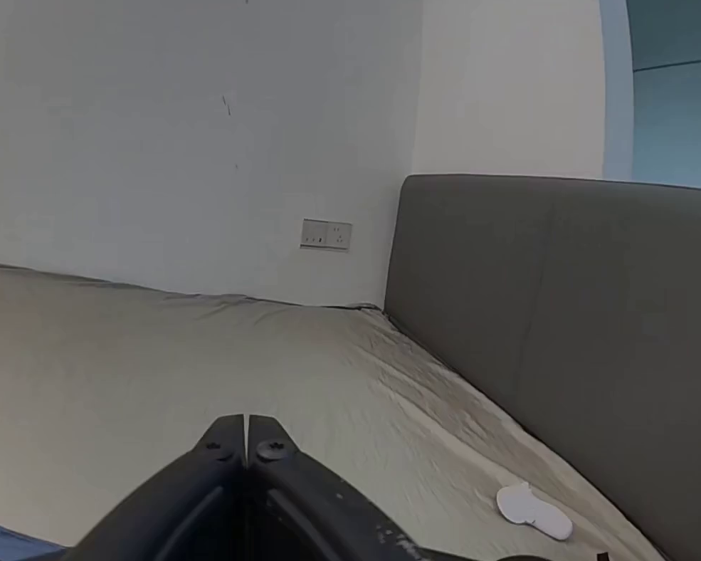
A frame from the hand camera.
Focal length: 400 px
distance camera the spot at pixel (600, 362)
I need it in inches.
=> It's about 23.9 inches away.
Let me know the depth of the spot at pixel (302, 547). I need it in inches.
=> About 2.7 inches.
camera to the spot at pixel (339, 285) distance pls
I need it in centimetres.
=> The depth is 146.9 centimetres.
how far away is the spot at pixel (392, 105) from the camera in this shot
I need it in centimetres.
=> I'd say 137.0 centimetres.
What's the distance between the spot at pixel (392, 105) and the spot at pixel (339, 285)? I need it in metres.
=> Estimated: 0.679 metres.
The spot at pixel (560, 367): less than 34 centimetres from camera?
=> No
